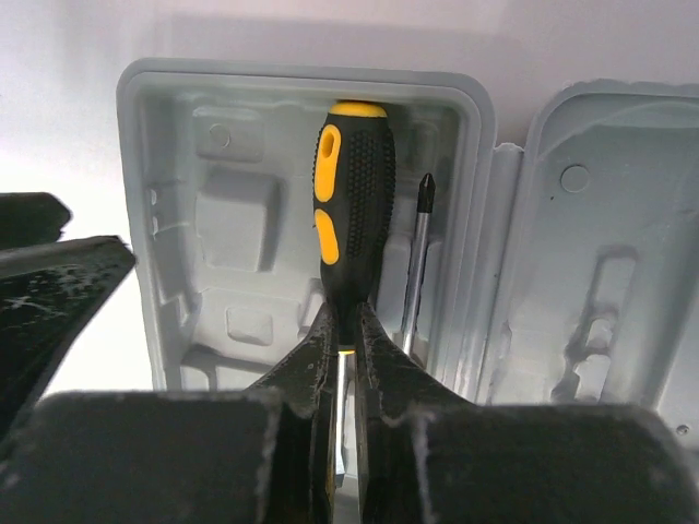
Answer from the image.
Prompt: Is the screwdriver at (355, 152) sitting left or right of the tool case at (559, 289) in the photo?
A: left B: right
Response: A

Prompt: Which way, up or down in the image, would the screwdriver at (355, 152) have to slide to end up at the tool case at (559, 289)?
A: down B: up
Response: A

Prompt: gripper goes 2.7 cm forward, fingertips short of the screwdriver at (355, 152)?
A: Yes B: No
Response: B

